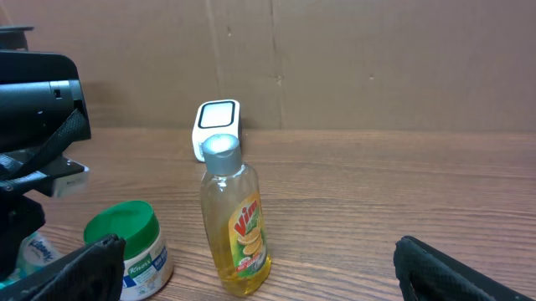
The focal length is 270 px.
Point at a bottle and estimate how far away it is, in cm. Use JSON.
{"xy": [233, 218], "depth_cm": 22.8}
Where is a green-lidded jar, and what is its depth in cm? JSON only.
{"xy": [129, 221], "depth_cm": 25.7}
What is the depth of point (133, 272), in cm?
25.2
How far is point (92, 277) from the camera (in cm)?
7.7
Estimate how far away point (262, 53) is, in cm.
58.1
